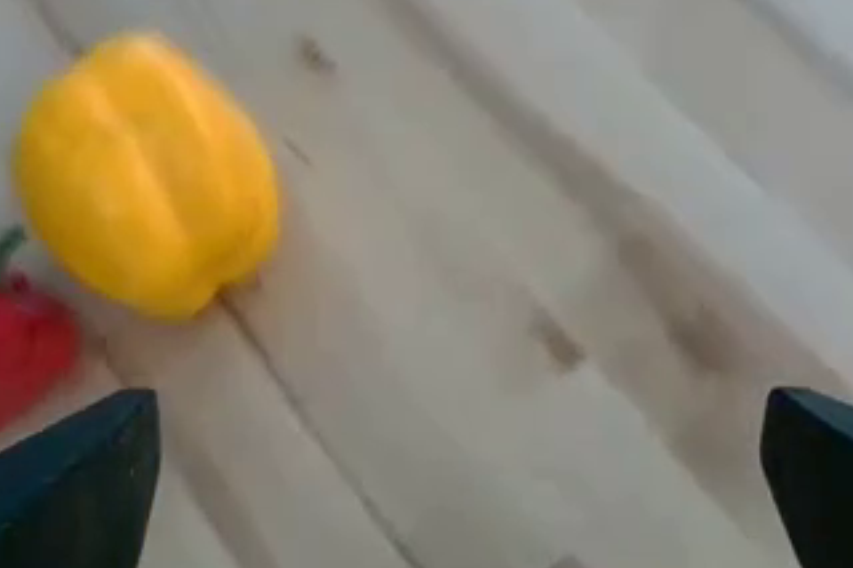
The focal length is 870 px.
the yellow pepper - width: 8.1 cm.
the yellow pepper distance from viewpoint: 25.0 cm.
